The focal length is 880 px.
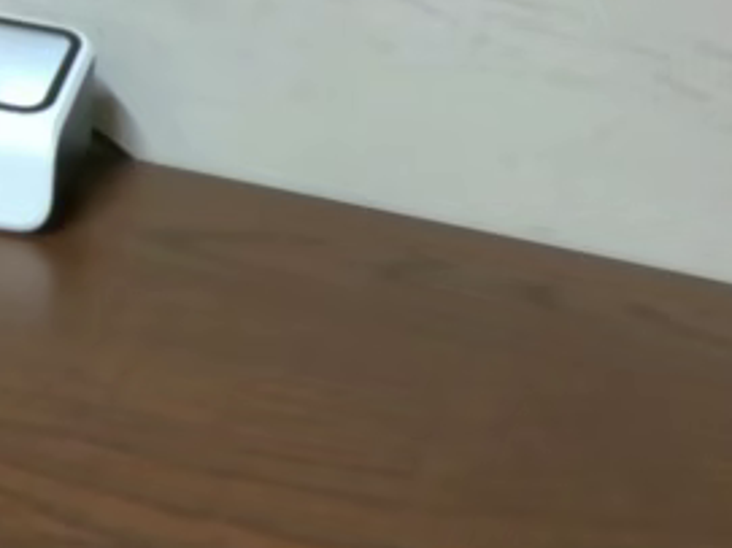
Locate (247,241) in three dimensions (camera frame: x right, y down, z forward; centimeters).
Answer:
(-7.2, -1.9, 54.3)

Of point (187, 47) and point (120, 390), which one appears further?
point (187, 47)

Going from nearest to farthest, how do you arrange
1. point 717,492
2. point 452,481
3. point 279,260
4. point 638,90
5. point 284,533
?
point 284,533, point 452,481, point 717,492, point 279,260, point 638,90

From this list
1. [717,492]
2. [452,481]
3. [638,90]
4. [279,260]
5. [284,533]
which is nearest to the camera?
[284,533]

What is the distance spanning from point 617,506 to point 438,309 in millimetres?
170

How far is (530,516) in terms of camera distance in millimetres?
361

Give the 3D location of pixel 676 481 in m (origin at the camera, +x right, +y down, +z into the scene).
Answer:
(0.147, 0.098, 0.401)

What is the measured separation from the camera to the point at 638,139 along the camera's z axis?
583mm

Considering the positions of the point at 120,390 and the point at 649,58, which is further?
the point at 649,58

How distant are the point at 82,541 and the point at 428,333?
0.753ft

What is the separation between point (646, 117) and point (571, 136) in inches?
1.97

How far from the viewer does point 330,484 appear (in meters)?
0.358

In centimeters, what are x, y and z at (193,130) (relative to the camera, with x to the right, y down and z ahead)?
(-11.7, -9.7, 61.2)

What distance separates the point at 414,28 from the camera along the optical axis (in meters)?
0.568

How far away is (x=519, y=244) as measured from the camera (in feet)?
2.015

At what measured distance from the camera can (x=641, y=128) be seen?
1.904ft

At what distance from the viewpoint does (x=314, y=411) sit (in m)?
0.403

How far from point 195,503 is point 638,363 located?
0.276m

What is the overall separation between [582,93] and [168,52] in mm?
271

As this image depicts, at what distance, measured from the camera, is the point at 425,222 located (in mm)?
618

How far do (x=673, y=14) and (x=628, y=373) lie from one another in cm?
23.1

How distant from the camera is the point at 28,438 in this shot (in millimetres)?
353
